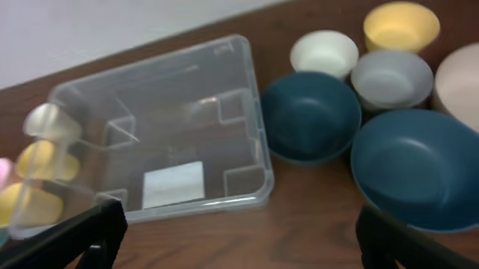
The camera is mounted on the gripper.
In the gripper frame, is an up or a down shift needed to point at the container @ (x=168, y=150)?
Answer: down
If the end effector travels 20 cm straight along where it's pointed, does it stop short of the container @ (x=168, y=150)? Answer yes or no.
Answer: Yes.
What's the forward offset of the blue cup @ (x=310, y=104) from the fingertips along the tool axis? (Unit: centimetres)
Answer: 37.0
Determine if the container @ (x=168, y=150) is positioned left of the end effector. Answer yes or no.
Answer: Yes.
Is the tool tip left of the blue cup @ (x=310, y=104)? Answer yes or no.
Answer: Yes.
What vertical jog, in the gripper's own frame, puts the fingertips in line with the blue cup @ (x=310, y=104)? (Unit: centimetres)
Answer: 7.0 down
